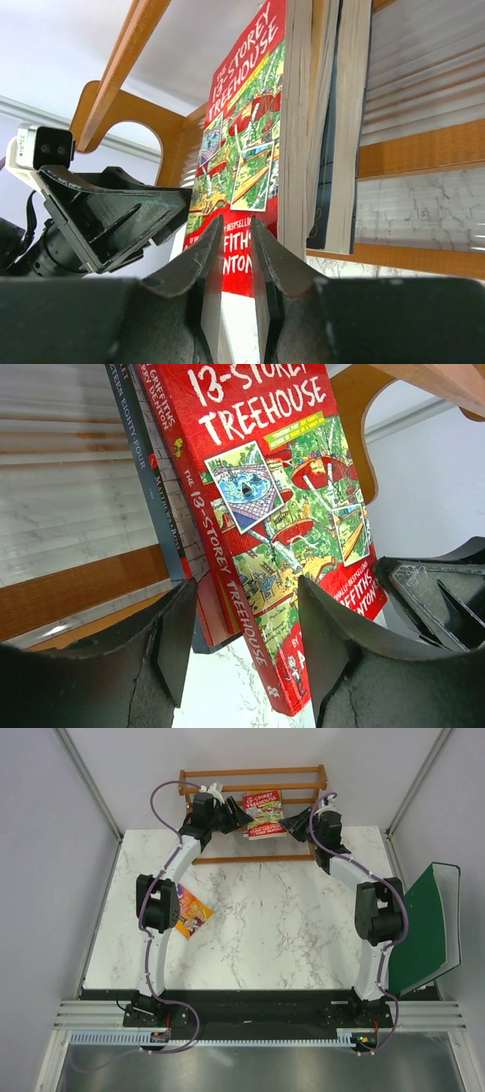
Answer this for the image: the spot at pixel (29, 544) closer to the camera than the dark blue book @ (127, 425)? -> No.
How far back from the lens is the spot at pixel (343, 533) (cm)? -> 19.5 centimetres.
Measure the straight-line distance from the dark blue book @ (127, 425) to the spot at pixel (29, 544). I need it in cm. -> 16.6 centimetres.
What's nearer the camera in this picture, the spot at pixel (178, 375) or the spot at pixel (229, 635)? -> The spot at pixel (178, 375).
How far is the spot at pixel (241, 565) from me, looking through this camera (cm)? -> 14.4 centimetres.
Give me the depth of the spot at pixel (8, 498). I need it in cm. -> 25.4 centimetres.
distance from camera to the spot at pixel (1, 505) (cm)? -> 25.0 centimetres.
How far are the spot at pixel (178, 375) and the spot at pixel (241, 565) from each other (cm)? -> 9.0 centimetres.
